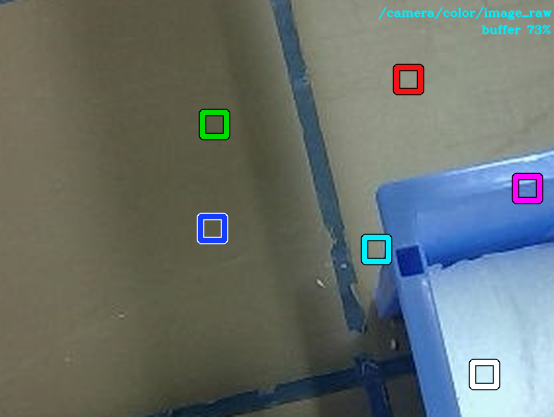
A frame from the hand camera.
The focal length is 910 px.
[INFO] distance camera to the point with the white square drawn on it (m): 0.416
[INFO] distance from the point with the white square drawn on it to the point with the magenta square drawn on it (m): 0.123
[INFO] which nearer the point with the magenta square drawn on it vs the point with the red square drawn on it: point with the magenta square drawn on it
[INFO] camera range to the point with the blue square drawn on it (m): 0.472
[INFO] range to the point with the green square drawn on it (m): 0.484
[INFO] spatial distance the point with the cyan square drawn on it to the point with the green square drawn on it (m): 0.107
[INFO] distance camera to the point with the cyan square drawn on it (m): 0.463
